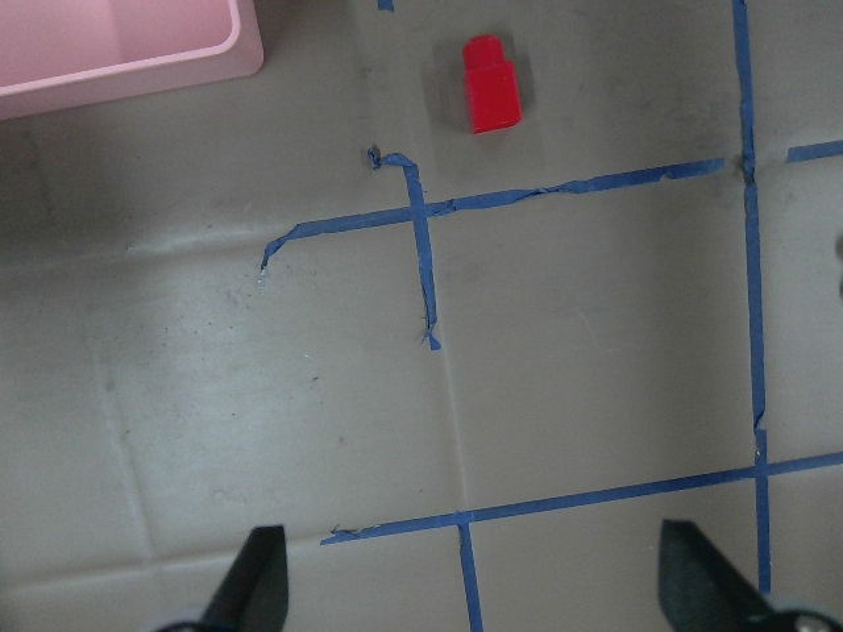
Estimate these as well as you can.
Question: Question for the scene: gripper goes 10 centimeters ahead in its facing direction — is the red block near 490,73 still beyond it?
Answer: Yes

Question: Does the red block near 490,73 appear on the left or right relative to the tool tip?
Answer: Right

